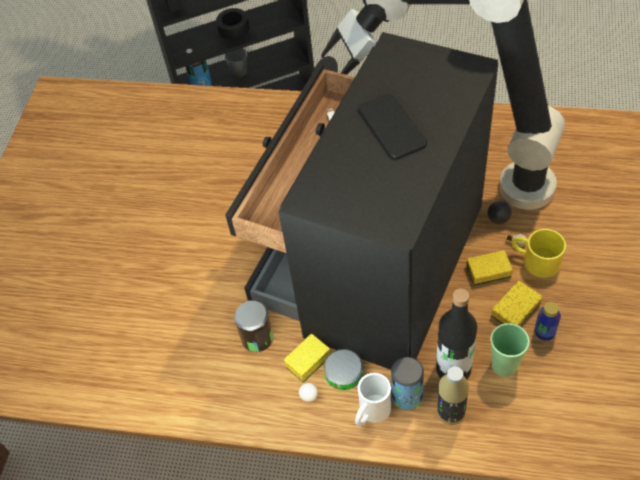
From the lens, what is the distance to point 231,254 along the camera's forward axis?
6.904 feet

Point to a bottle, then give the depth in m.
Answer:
(452, 397), 1.707 m

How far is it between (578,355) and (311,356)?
22.65 inches

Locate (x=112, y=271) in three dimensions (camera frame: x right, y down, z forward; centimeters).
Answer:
(-50.0, 7.6, 210.3)

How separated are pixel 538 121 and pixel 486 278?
369 mm

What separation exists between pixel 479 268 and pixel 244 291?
1.790 ft

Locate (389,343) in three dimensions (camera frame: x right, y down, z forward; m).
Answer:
(0.143, 0.213, 1.797)

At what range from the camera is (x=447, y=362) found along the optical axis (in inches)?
70.56

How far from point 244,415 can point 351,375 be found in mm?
244

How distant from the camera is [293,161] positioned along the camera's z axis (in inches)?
73.74

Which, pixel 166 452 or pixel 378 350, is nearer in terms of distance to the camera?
pixel 378 350

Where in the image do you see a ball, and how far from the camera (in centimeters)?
[308, 392], 183.7 centimeters

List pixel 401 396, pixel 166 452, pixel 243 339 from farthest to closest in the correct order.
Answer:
1. pixel 166 452
2. pixel 243 339
3. pixel 401 396

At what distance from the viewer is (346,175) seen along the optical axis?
1608mm

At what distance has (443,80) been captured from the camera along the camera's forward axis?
1729 mm

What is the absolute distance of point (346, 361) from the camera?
6.153 feet

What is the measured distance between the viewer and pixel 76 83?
2491mm

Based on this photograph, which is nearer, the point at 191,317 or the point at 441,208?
the point at 441,208

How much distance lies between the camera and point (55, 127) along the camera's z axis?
2.397 meters
